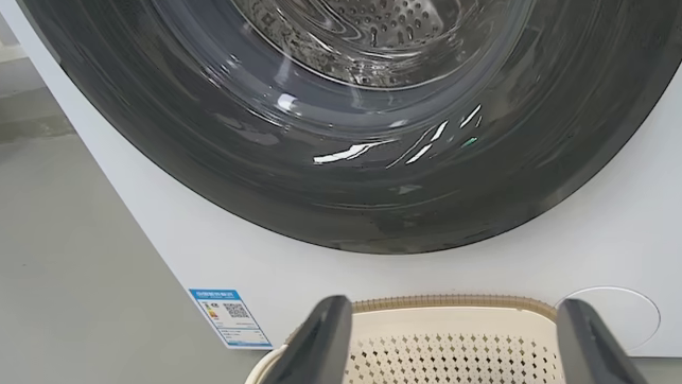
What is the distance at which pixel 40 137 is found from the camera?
1.568 metres

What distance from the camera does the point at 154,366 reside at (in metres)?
0.729

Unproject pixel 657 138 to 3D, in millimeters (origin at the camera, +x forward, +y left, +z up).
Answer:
(356, -229, 41)

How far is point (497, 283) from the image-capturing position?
48.8 centimetres

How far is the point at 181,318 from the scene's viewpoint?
79.1 cm

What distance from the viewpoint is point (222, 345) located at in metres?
0.720

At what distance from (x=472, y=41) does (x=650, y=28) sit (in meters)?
0.139

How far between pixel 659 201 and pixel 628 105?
12.1cm

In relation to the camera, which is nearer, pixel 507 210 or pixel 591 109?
pixel 591 109

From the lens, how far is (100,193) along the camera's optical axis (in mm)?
1197

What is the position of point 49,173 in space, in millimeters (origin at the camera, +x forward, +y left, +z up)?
(1353, 665, 40)

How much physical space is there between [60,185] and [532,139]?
1.186 meters

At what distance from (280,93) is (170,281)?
0.508 meters

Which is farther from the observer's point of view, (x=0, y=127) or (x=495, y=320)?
(x=0, y=127)

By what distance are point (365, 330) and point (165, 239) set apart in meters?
0.229

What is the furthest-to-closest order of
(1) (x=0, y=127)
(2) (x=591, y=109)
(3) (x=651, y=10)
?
1. (1) (x=0, y=127)
2. (2) (x=591, y=109)
3. (3) (x=651, y=10)

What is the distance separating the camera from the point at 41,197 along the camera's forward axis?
4.093ft

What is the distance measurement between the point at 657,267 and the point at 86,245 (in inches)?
37.81

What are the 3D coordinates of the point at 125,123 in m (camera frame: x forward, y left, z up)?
(0.474, 0.173, 0.055)

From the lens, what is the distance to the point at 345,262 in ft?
1.746

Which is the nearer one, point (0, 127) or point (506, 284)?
point (506, 284)

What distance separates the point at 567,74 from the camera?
32.7cm

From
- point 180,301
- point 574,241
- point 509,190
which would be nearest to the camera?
point 509,190
